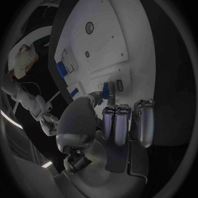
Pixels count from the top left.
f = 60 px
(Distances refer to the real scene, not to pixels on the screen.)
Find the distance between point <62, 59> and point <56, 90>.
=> Going straight from point <62, 59> to point <56, 90> covers 104.5 centimeters.
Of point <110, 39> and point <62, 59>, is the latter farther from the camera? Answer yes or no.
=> Yes
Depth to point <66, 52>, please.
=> Point <66, 52> is at a depth of 13.5 centimeters.
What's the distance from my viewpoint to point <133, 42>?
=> Measured from the camera, point <133, 42> is 6.7 centimeters away.
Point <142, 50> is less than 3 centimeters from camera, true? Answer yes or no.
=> No
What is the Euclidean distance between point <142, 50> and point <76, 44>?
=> The distance from point <142, 50> to point <76, 44> is 16.2 centimeters.
